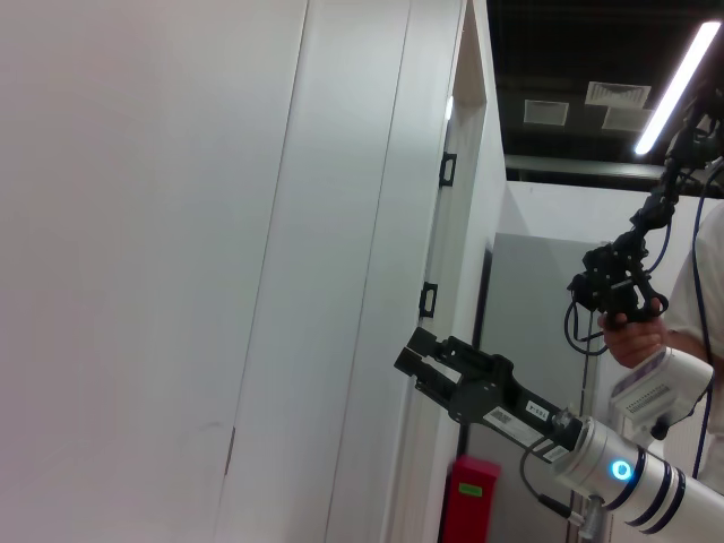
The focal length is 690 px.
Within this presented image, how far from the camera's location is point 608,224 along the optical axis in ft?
13.036

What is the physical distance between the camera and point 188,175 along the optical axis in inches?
22.00

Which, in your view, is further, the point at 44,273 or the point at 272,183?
the point at 272,183

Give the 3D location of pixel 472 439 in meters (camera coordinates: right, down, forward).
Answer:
(0.597, 0.838, 3.503)

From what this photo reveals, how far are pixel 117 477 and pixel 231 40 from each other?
1.213 ft

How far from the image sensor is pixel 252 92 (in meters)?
0.644

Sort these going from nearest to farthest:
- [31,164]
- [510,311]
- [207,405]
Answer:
[31,164] → [207,405] → [510,311]

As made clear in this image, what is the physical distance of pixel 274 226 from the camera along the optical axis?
0.717m

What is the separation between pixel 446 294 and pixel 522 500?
1161mm

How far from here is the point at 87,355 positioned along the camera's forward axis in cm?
46.9

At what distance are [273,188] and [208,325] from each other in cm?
16.8

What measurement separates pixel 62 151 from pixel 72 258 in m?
0.068

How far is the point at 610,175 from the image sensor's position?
4.452 m

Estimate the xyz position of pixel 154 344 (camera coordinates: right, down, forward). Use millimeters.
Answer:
(-156, 55, 539)

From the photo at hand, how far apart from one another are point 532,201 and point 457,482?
1703 millimetres

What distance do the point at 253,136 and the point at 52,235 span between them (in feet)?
0.888

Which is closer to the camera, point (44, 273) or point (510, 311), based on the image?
point (44, 273)

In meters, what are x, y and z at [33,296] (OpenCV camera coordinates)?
(-0.192, 0.014, 0.417)

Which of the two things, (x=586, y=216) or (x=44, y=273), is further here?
(x=586, y=216)

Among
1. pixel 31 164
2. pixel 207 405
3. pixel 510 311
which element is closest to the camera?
pixel 31 164

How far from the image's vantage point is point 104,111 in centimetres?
45.8

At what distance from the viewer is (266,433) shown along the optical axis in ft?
2.495

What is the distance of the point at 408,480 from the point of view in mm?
2568
